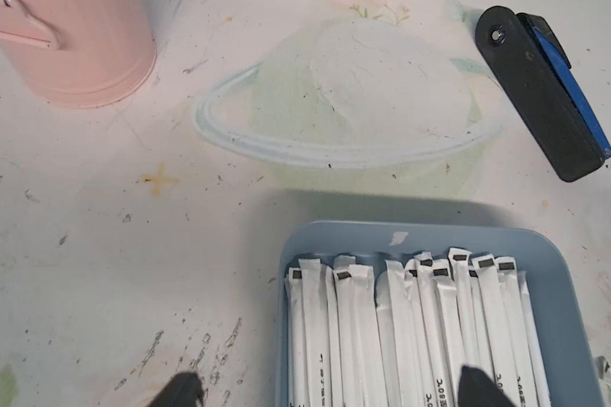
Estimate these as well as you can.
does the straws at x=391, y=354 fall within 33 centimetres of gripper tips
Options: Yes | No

Yes

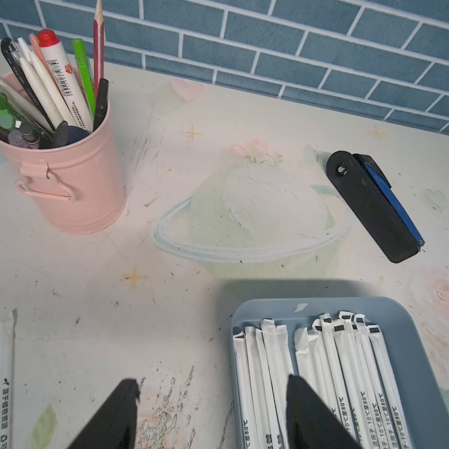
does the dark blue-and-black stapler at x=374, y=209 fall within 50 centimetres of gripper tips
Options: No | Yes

Yes

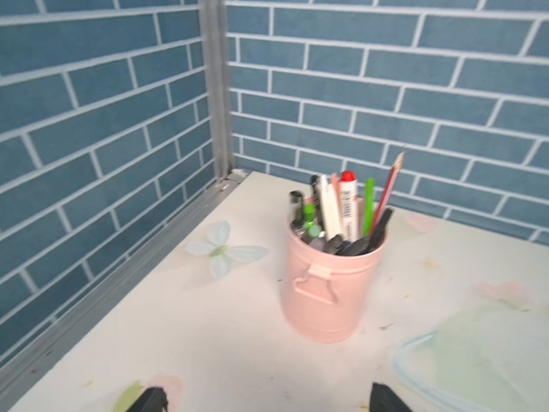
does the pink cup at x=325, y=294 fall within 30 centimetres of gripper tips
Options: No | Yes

Yes

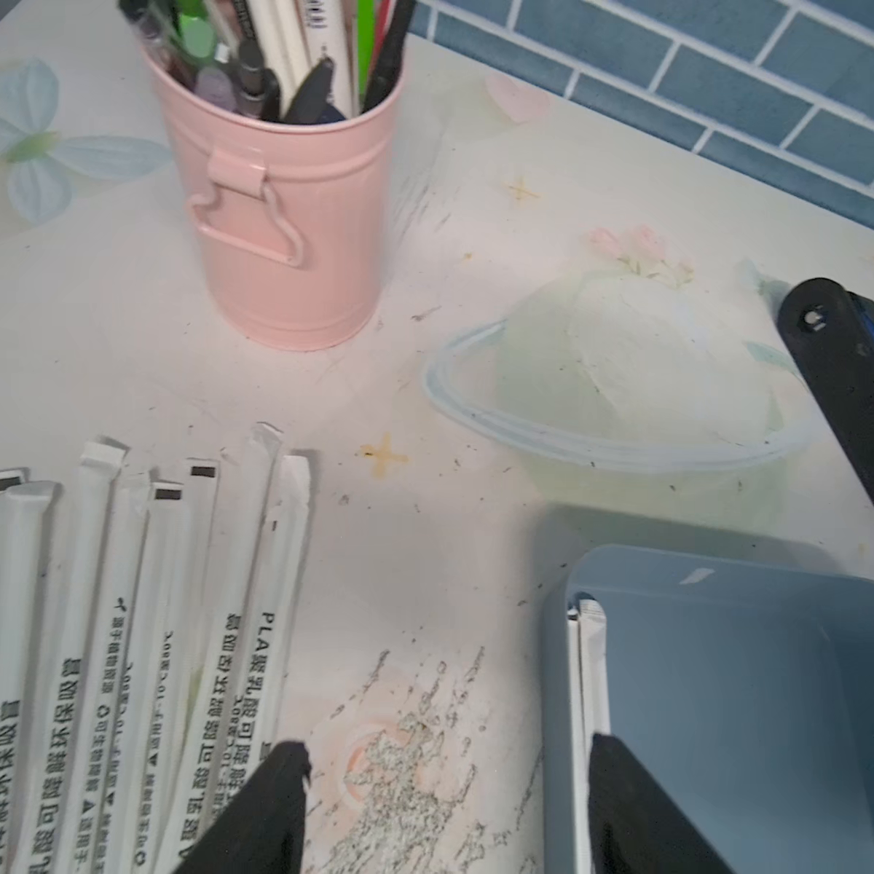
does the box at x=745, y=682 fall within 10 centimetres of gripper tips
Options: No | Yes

No

